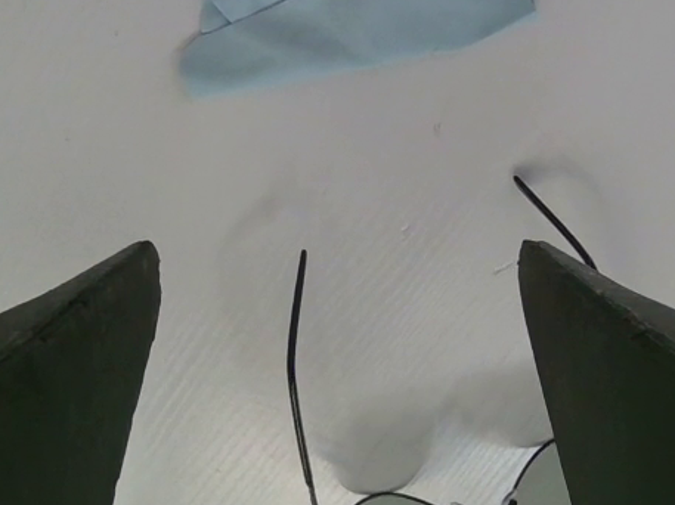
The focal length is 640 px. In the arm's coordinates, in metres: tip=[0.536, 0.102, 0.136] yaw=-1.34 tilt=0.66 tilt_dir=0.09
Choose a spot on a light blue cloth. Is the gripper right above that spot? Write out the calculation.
Light blue cloth: pixel (405, 2)
Going straight down, the gripper lands at: (311, 157)
Gap right in the image ≈ 0.036 m
Gap up in the image ≈ 0.061 m
Image right, in the arm's axes = (cos(yaw), sin(yaw)) = (cos(-1.34), sin(-1.34)) = (0.229, -0.973)
Image up, in the arm's axes = (-sin(yaw), cos(yaw)) = (0.973, 0.229)
Move = gap right × image right + gap up × image up = 0.036 × (0.229, -0.973) + 0.061 × (0.973, 0.229) = (0.068, -0.021) m
New position = tip + move = (0.536, 0.102) + (0.068, -0.021) = (0.604, 0.081) m
Distance to move = √(0.068² + (-0.021)²) = 0.071 m
Lined up (within 0.02 m)? 0.071 ≥ 0.02, so no
